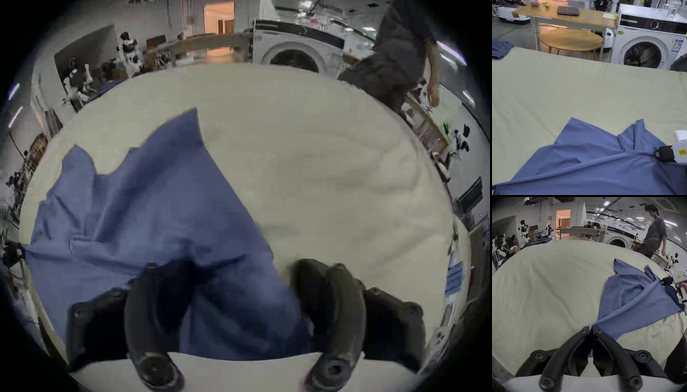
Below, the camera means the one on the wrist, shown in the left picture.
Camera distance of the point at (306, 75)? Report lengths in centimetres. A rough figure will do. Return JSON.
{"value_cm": 35}
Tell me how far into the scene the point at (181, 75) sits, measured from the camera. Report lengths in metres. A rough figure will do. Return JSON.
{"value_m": 0.34}
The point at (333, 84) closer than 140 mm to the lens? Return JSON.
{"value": false}
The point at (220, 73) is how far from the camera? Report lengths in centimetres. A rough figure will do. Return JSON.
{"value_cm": 32}
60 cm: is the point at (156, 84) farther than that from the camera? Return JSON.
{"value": false}
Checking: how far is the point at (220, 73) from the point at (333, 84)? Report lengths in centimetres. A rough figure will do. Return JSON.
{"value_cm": 37}
